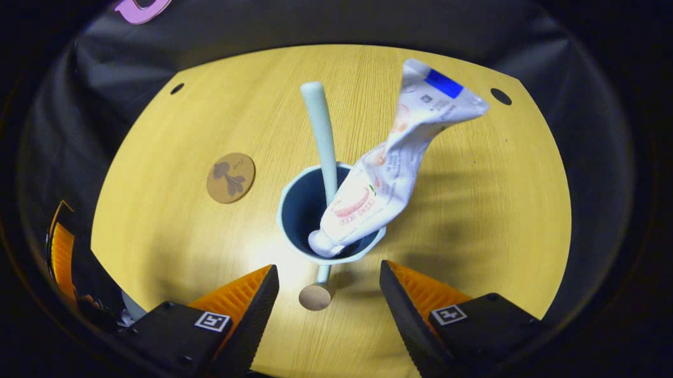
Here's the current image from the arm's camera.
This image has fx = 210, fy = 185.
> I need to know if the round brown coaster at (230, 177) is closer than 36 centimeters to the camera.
Yes.
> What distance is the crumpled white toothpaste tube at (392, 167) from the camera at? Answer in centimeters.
9 centimeters.
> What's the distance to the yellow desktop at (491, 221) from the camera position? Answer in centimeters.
19 centimeters.
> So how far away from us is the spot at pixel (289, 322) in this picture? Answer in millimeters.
169 millimeters.
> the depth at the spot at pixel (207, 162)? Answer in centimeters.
25 centimeters.
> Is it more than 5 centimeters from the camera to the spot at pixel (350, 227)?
Yes.
